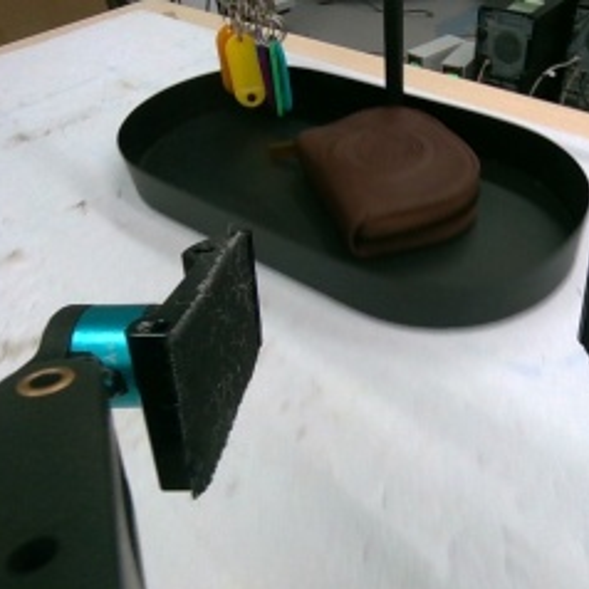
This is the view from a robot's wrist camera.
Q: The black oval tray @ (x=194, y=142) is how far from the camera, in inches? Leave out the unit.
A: 14.8
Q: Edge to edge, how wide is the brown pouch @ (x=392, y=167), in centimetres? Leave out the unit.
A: 8.4
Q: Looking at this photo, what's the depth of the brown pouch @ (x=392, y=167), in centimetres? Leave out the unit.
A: 28.8
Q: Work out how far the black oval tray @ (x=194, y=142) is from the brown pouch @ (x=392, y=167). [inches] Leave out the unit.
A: 6.6
